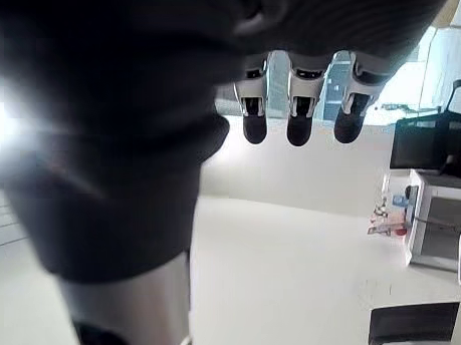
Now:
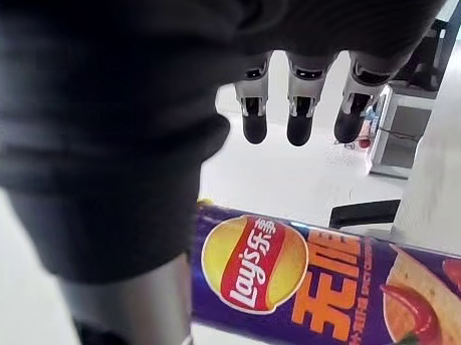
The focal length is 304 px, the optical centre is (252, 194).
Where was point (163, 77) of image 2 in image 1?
on the gripper
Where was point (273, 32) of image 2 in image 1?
on the gripper
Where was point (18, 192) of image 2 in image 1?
on the gripper
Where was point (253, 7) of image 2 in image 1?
on the gripper
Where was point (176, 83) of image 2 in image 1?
on the gripper
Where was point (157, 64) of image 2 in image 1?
on the gripper
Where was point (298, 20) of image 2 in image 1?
on the gripper
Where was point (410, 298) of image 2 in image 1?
out of view
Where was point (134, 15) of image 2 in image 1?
on the gripper
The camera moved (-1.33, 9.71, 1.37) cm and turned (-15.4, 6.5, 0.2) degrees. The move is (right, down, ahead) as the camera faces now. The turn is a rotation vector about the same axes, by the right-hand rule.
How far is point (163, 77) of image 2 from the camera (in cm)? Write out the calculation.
Same point in image 1: it moves with the camera, so can't triangulate
Estimated depth ≈ 4.7 cm
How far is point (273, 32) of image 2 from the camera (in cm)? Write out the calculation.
Same point in image 1: it moves with the camera, so can't triangulate
Estimated depth ≈ 7.5 cm
